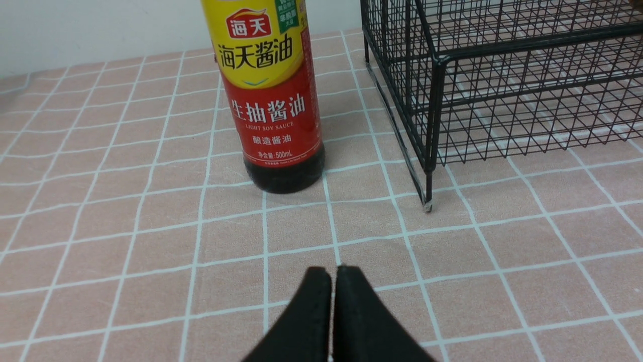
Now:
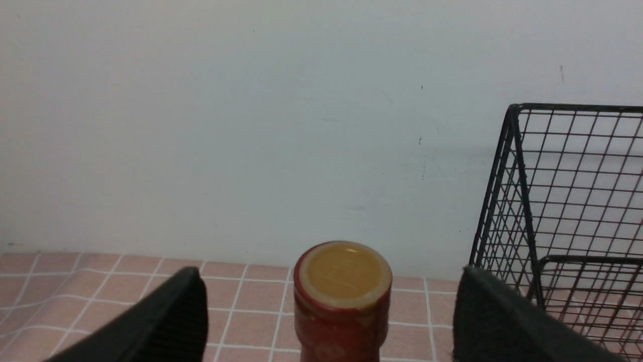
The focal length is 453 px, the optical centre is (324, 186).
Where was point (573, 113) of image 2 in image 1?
out of view
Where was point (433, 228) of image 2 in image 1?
out of view
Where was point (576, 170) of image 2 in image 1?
out of view
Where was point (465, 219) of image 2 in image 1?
out of view
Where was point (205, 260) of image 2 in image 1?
[145, 56]
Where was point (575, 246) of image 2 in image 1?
out of view
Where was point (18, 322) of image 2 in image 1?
out of view
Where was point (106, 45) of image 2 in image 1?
out of view
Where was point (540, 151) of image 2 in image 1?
out of view
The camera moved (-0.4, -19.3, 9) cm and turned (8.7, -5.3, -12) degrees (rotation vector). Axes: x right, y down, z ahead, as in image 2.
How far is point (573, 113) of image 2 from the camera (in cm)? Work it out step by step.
Same point in image 1: out of view, so can't triangulate
Depth by eye ~ 34.9 cm
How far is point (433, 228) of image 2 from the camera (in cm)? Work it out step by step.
Same point in image 1: out of view, so can't triangulate
Depth by eye ~ 45.1 cm
